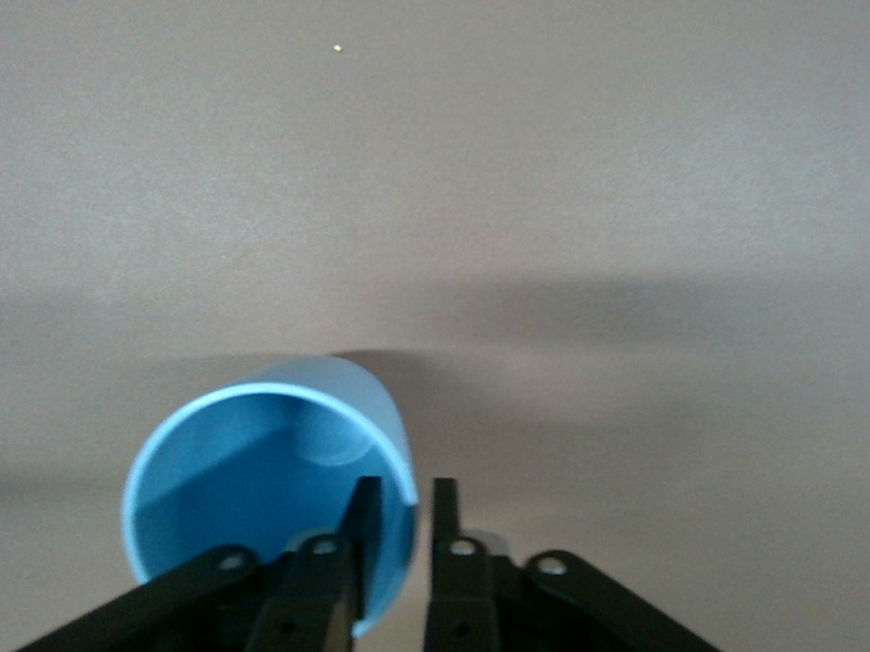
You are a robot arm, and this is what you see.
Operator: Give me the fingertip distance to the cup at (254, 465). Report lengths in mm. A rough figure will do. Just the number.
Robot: 75
